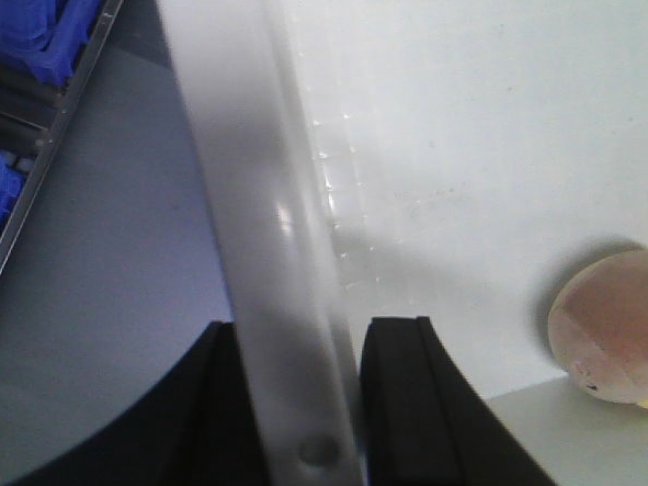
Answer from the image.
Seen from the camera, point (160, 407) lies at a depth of 8.1 cm.
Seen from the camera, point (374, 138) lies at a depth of 29.2 cm.
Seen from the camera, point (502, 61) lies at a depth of 29.8 cm.
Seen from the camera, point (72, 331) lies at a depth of 96.6 cm.
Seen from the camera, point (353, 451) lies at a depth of 7.8 cm.
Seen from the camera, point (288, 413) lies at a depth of 7.7 cm.
